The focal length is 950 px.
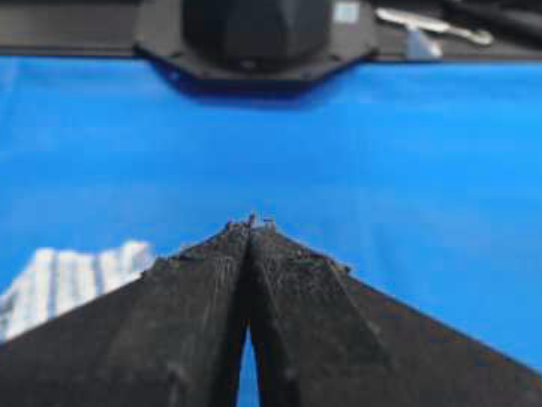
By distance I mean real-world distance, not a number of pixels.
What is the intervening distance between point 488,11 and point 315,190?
366mm

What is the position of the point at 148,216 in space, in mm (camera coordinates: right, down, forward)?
(-80, 8, 626)

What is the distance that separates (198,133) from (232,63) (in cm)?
9.4

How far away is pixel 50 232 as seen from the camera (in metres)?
0.61

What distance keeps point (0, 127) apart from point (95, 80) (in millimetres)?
99

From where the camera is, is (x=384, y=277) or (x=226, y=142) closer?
(x=384, y=277)

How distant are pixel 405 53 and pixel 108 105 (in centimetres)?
26.8

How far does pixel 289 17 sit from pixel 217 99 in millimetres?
90

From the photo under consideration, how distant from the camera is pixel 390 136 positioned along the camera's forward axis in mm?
719

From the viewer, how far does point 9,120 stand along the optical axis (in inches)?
28.58

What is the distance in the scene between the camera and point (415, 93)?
77.8cm

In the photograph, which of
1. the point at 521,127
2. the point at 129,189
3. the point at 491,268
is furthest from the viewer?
the point at 521,127

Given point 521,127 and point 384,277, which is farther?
point 521,127

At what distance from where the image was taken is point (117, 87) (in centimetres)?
77.1

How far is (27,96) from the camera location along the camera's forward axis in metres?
0.76

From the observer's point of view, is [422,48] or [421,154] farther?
[422,48]

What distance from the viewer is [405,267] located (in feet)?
1.94

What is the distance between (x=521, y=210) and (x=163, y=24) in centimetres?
36.4

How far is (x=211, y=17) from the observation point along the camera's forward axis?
781 mm

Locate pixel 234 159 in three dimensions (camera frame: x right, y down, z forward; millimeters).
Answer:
(-26, -32, 687)

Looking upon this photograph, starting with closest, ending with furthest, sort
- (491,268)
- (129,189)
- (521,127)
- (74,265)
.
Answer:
(491,268) < (74,265) < (129,189) < (521,127)

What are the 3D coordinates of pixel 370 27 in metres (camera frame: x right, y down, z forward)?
(0.088, -0.156, 0.853)

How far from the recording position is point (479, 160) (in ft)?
2.29
